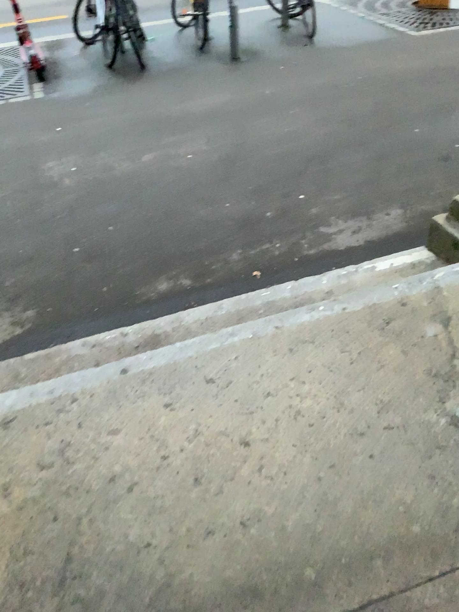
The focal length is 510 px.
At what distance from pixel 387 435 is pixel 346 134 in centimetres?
272

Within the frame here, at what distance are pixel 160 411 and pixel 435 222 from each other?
150 centimetres

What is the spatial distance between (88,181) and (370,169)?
1.80 metres

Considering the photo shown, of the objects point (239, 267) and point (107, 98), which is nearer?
point (239, 267)

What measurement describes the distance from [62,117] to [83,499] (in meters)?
3.74

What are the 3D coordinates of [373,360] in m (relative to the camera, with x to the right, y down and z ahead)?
(0.47, 0.20, 1.65)

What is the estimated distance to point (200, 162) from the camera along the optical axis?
3393 millimetres

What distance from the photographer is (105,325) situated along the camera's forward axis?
2.15 meters

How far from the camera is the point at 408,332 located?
1.73 metres

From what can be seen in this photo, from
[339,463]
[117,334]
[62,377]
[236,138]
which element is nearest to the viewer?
[339,463]

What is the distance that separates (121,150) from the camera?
3.65 m

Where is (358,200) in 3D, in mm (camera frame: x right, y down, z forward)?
(739, -560, 2867)

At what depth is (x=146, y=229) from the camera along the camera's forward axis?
109 inches

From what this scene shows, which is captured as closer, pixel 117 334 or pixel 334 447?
pixel 334 447

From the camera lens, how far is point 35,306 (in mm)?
2311

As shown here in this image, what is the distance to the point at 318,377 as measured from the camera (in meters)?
1.62

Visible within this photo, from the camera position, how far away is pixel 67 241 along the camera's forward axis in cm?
273

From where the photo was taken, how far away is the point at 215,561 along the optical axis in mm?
1205

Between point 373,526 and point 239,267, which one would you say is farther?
point 239,267

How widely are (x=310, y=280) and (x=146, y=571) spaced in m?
1.42

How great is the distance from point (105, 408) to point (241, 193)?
180cm

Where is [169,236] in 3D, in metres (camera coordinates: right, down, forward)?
(-0.31, -0.34, 2.70)

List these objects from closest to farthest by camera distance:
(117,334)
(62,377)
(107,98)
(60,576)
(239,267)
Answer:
(60,576) < (62,377) < (117,334) < (239,267) < (107,98)
